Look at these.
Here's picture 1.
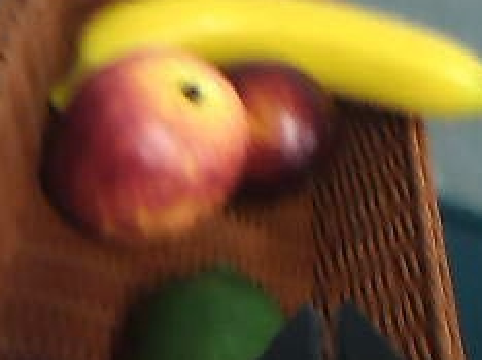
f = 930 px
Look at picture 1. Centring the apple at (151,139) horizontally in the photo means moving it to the right.
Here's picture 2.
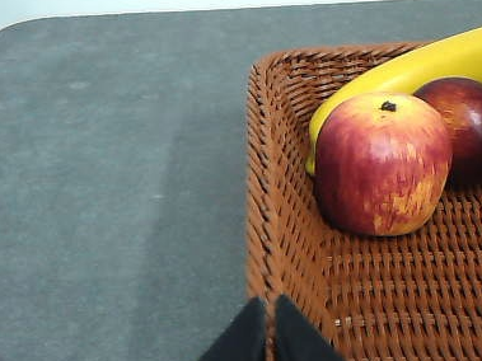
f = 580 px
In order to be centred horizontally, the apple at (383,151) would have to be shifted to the left.
